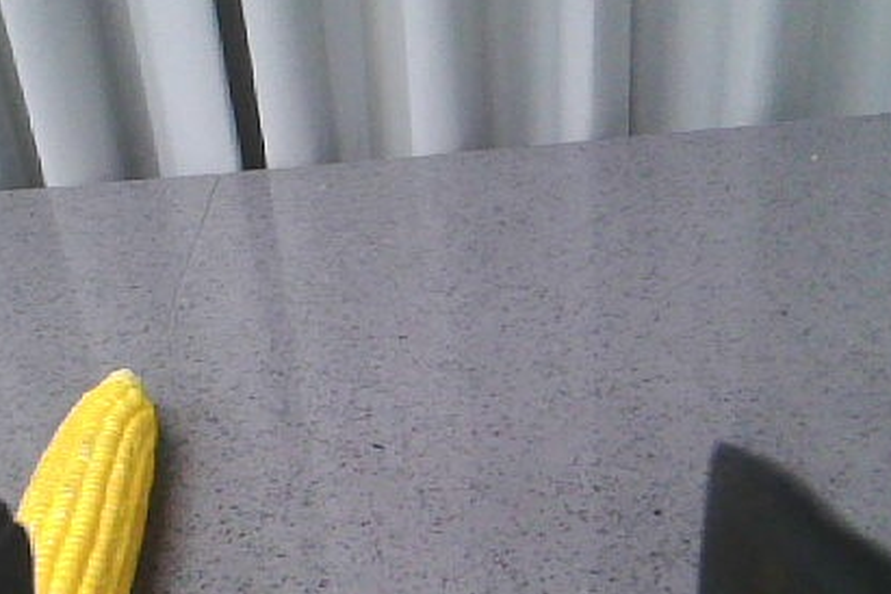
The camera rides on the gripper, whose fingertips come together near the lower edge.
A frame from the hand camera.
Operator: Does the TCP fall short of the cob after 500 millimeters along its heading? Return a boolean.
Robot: False
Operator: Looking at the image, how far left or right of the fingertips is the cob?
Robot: Left 105 millimeters
